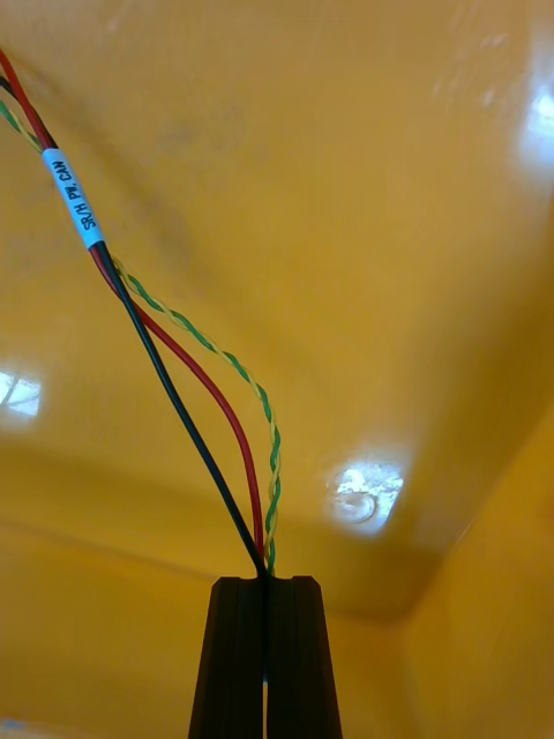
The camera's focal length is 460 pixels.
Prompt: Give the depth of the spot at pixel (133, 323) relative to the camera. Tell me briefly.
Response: The spot at pixel (133, 323) is at a depth of 0.141 metres.

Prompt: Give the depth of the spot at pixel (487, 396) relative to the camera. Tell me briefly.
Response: The spot at pixel (487, 396) is at a depth of 0.149 metres.

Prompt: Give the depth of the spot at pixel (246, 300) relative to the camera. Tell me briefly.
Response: The spot at pixel (246, 300) is at a depth of 0.138 metres.

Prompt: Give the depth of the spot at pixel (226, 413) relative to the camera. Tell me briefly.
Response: The spot at pixel (226, 413) is at a depth of 0.155 metres.

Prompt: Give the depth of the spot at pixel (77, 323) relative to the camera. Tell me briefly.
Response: The spot at pixel (77, 323) is at a depth of 0.143 metres.

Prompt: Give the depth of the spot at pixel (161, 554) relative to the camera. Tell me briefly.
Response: The spot at pixel (161, 554) is at a depth of 0.185 metres.

